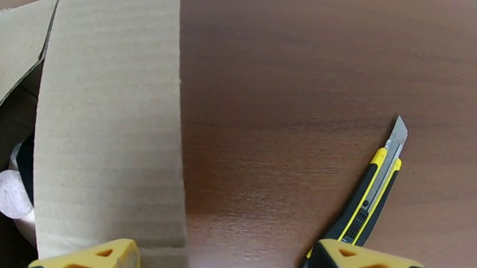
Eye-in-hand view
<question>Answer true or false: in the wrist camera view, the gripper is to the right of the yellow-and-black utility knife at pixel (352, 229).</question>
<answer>false</answer>
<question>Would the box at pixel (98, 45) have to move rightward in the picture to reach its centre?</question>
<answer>yes</answer>
